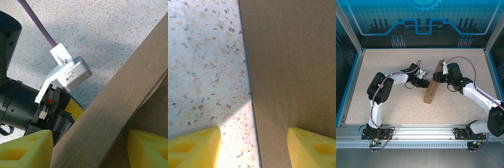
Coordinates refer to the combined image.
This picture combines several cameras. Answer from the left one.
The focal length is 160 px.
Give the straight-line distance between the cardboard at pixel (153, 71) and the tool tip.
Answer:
5.1 cm
